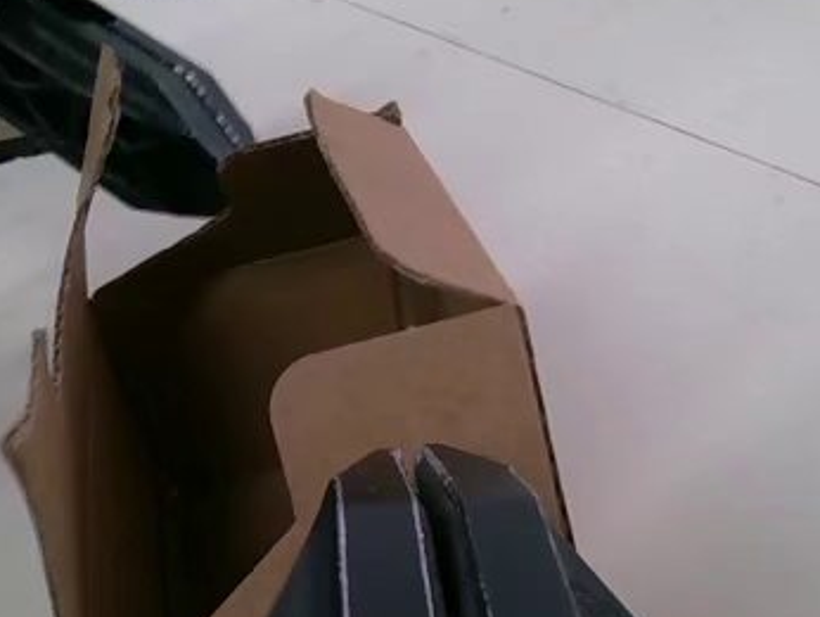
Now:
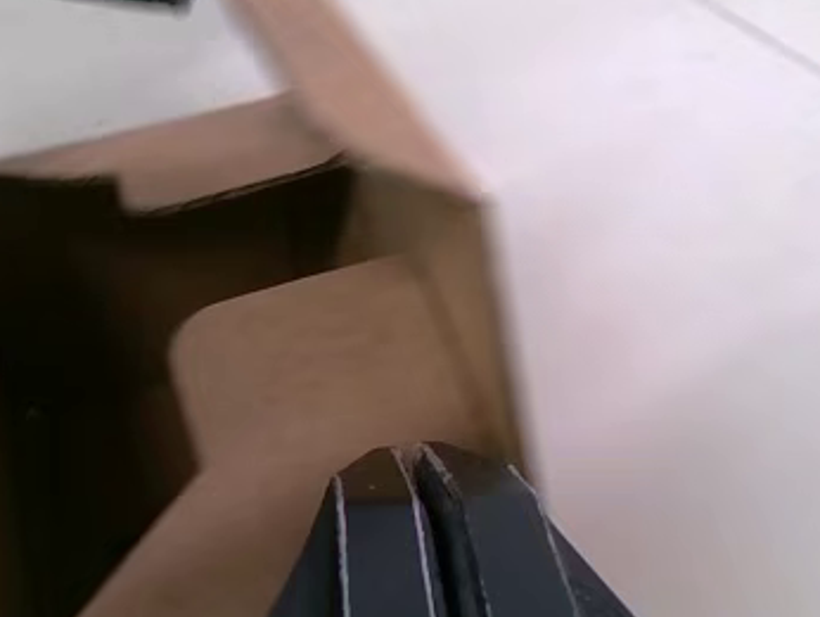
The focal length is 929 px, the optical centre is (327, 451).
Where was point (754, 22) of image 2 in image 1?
[683, 125]
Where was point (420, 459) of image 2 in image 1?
on the gripper
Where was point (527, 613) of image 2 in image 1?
on the gripper
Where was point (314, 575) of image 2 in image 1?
on the gripper
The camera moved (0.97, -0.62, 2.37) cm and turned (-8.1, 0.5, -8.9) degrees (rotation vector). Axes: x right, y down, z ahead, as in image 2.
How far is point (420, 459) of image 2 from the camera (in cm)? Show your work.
Same point in image 1: it moves with the camera, so can't triangulate
Depth by eye ≈ 9.5 cm
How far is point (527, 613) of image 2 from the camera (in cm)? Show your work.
Same point in image 1: it moves with the camera, so can't triangulate
Depth by eye ≈ 6.5 cm
